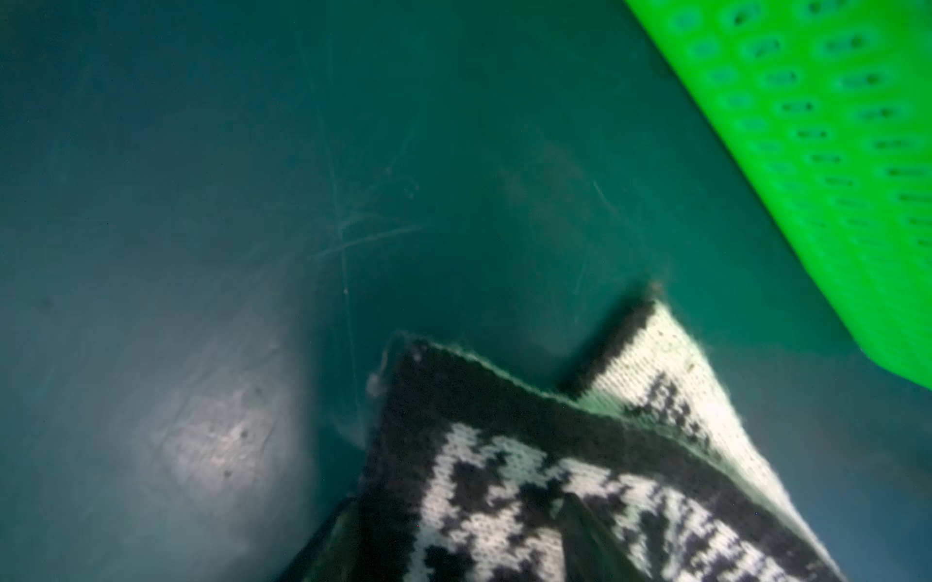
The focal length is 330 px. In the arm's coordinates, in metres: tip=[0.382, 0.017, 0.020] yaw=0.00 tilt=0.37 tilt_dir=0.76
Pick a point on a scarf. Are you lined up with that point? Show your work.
Scarf: pixel (503, 478)
Spot straight below the gripper: (462, 488)
Gap right in the image: about 0.010 m
Gap up in the image: about 0.007 m
Image right, in the arm's axes = (cos(yaw), sin(yaw)) = (cos(0.00), sin(0.00)) = (1.000, 0.000)
Image up, in the arm's axes = (-sin(yaw), cos(yaw)) = (0.000, 1.000)
Move = gap right * image right + gap up * image up = 0.010 * (1.000, 0.000) + 0.007 * (0.000, 1.000) = (0.010, 0.007) m
Goal = tip + move = (0.382, 0.017) + (0.010, 0.007) = (0.392, 0.024) m
Length of the move = sqrt(0.010^2 + 0.007^2) = 0.012 m
Lined up (within 0.02 m)? 0.012 < 0.02, so yes
